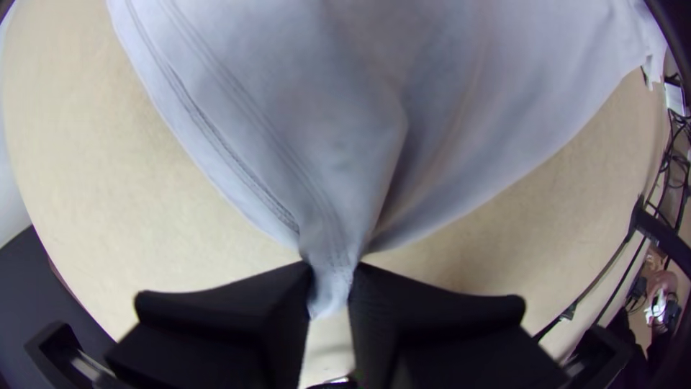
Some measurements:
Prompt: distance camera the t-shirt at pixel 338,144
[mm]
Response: 97mm.

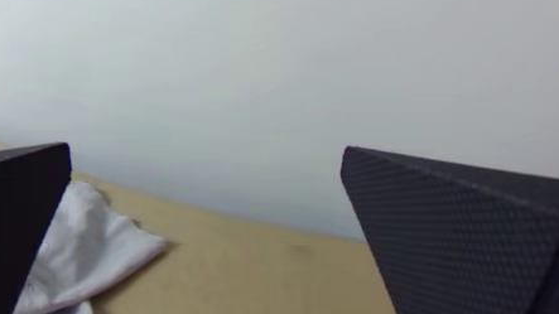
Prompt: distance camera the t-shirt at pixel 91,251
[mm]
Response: 450mm.

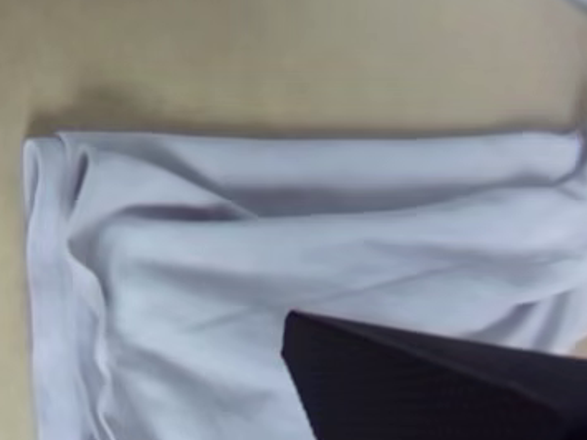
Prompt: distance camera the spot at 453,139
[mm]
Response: 341mm.

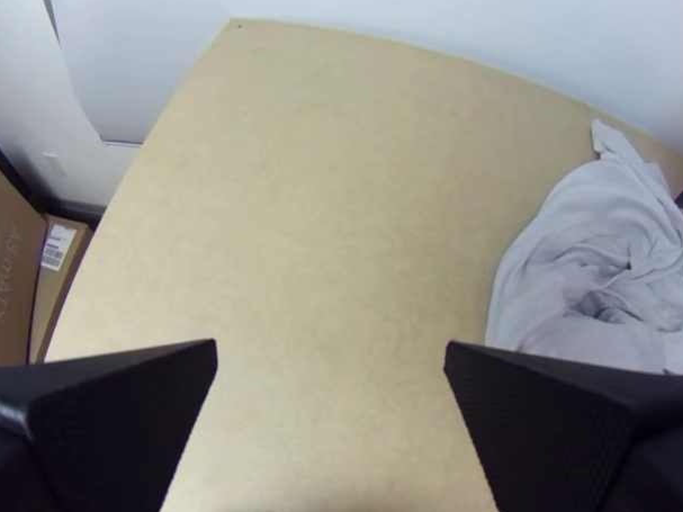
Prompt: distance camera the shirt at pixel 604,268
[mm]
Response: 385mm.

